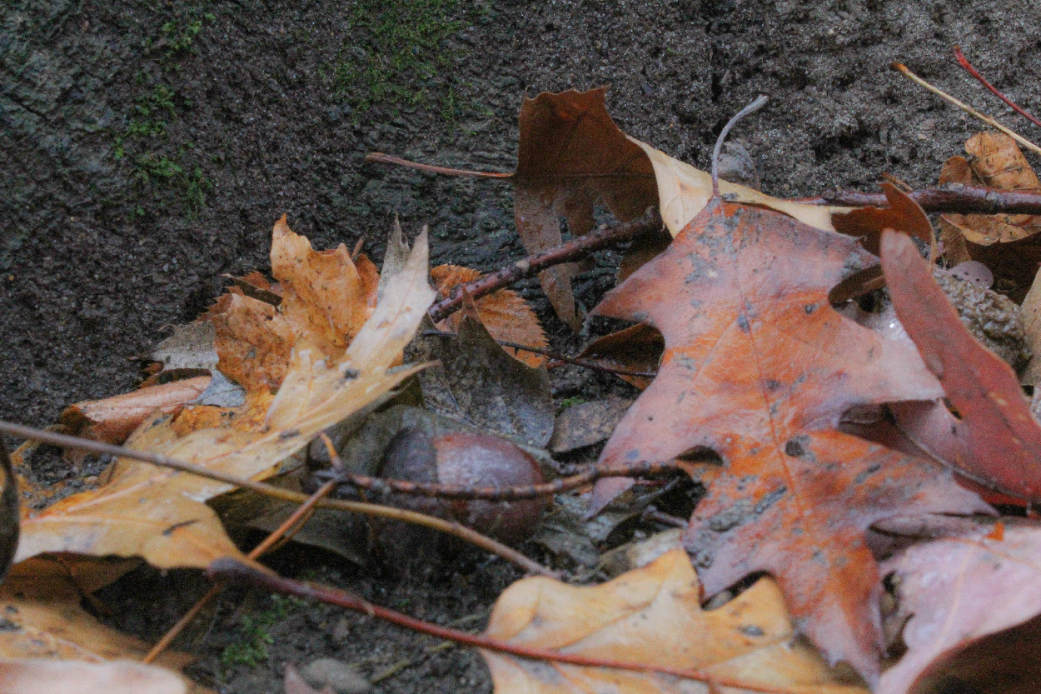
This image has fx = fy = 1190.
Operator: Compute the depth of pixel [815, 328] in camera coordinates. Tell me briefly.
Robot: 187mm or so.
Operator: Give me the direct distance from the acorn at [465, 471] to the orange oak leaf at [779, 415]. Tell me briefly.
Robot: About 49mm.
Operator: If you stretched a string from the yellow leaf at [281, 435] straight to pixel [136, 137], how long would it be? Answer in a sentence.
Robot: I'd say 91mm.
Operator: how far behind the yellow leaf at [281, 435], depth-wise, is pixel [103, 209]? Tell me briefly.
Robot: By about 59mm.
Operator: What's the distance from my viewpoint to the wet twig at [548, 262]? Tell me briefly.
Robot: Around 235mm.
Operator: Who's farther from the camera here, the acorn at [465, 471] or pixel [507, 62]? Answer in a sentence.
Robot: Pixel [507, 62] sits farther back.
Operator: Which would the camera see as farther away: pixel [136, 137] or the orange oak leaf at [779, 415]? Answer in a sentence.
Robot: Pixel [136, 137] is deeper.
Operator: The wet twig at [548, 262] is how far from the reddish twig at [500, 491]? Answer in a sentence.
Robot: They're about 79mm apart.
